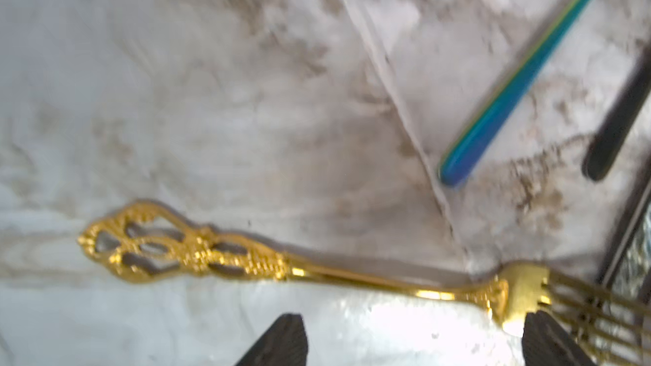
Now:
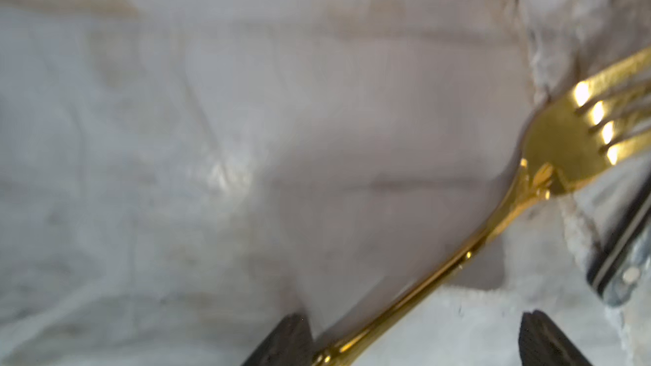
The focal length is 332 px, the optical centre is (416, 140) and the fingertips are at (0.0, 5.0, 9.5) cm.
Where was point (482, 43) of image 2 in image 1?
[430, 259]
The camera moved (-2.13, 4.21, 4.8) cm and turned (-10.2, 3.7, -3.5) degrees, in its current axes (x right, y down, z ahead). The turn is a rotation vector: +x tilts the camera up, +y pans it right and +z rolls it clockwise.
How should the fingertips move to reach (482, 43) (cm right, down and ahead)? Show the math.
In image 1: (430, 259)
Lens distortion: small, but non-square pixels can throw off triangulation
Depth by eye ≈ 8.3 cm
Right of the camera = (x − centre x) × depth ÷ focal length = (482 − 416) × 8.3 ÷ 332 = 1.7 cm
Down from the camera = (y − centre y) × depth ÷ focal length = (43 − 140) × 8.3 ÷ 332 = -2.4 cm
Offset = (right, down, depth) − fingertips = (1.7, -2.4, 8.3) − (0.0, 5.0, 9.5) = (1.7, -7.4, -1.2) cm
Between the fingers? no
